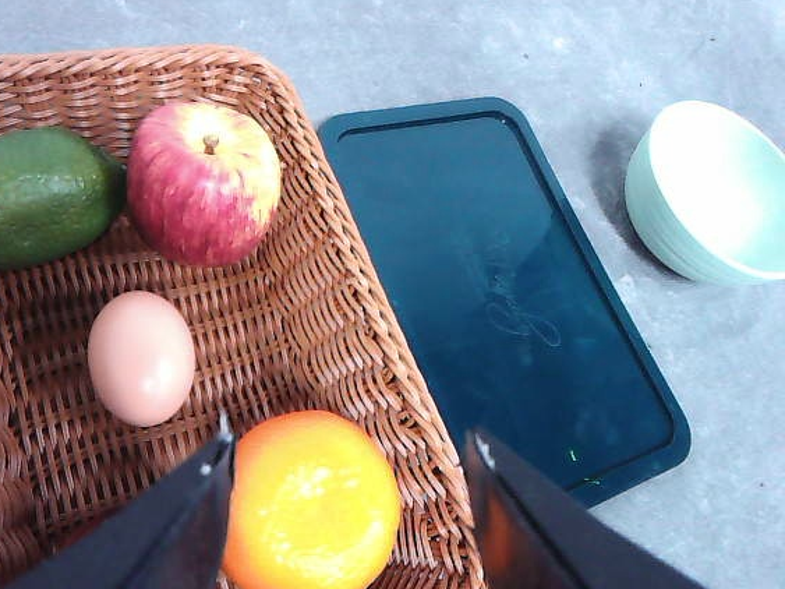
As a diptych made by cutting this image in two, which panel shows the apple @ <204, 162>, right or left?
left
To find the green bowl @ <706, 173> in a copy of this photo rotated 180 degrees, should you look on the left or right?
left
